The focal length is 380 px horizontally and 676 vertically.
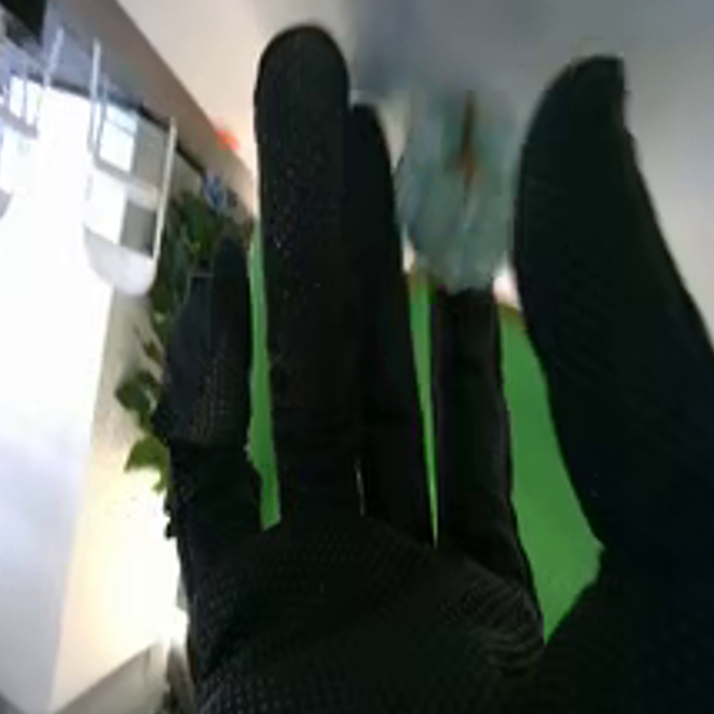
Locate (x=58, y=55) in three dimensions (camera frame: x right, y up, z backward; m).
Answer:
(-1.908, 1.086, -2.401)

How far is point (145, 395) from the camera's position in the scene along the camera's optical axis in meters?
2.81

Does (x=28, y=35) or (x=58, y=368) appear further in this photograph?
(x=58, y=368)

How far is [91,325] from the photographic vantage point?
8.309 ft

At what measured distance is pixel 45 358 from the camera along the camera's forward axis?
256.1cm

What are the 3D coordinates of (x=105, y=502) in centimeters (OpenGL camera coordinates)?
(-179.1, -58.0, -267.7)

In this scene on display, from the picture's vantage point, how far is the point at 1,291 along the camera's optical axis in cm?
262.3

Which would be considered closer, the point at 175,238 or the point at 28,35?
the point at 28,35

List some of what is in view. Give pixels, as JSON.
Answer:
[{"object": "pale green translucent vessel", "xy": [455, 191]}]

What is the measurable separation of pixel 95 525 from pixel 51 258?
1078 mm

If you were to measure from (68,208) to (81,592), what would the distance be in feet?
4.89

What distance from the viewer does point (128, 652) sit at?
3043mm

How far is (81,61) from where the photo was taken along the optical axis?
95.73 inches

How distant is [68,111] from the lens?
2621 mm

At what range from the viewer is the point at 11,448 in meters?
2.56

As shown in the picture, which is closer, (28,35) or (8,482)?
(28,35)

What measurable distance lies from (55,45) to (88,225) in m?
0.60

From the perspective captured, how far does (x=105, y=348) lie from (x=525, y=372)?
8.652ft
